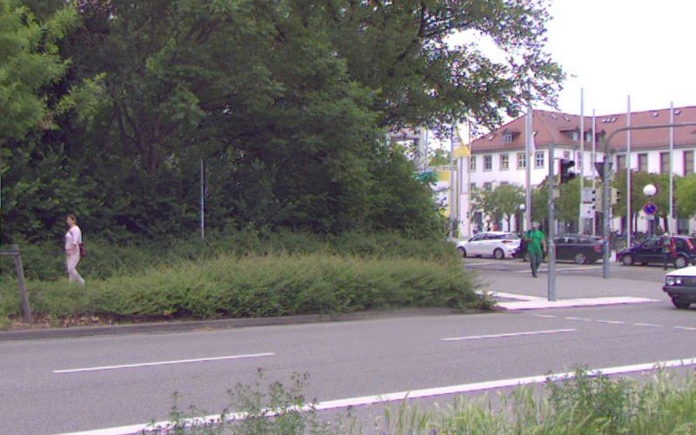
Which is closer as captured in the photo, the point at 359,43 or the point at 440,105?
the point at 359,43

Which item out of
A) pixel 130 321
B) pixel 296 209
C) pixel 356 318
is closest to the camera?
pixel 130 321

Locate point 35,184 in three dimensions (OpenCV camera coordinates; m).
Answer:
(-7.56, -0.76, 19.86)

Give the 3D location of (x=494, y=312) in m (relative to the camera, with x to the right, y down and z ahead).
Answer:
(2.48, 1.61, 15.93)

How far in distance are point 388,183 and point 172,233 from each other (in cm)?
910

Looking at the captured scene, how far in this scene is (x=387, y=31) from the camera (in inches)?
1166

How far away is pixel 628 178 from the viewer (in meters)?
70.0

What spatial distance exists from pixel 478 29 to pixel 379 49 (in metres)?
4.97

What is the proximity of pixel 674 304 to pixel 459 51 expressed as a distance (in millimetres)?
21258

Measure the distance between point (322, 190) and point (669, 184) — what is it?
48.8 metres

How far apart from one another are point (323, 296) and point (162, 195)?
8752mm

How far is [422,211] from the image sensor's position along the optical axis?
2881 centimetres

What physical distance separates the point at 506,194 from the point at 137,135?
191 feet

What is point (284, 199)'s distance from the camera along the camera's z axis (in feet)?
78.4

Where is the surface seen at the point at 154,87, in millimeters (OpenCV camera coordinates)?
(-5848, -3815, 25404)

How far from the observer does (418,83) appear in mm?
36935

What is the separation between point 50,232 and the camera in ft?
65.4

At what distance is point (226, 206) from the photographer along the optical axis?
24017 mm

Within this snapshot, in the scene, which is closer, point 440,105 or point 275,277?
point 275,277

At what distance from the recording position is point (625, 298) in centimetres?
1988

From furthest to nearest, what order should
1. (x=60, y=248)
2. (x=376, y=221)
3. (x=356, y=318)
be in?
(x=376, y=221), (x=60, y=248), (x=356, y=318)

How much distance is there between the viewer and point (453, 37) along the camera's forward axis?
38217 millimetres

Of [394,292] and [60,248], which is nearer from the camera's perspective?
[394,292]
